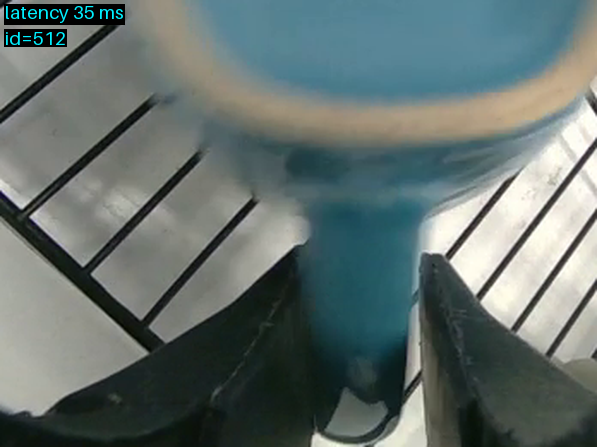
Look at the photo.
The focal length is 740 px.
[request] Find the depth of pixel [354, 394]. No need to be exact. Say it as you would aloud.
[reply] thirteen centimetres
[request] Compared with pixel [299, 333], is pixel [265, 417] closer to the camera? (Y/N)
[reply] Y
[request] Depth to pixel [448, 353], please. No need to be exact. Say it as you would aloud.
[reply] nine centimetres
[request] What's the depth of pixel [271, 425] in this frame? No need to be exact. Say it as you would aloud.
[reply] ten centimetres
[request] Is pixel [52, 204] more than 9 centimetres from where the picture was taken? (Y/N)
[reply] Y
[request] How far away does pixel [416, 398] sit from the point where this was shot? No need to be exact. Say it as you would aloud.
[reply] twenty-four centimetres
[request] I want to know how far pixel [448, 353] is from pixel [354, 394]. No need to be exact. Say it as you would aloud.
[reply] four centimetres
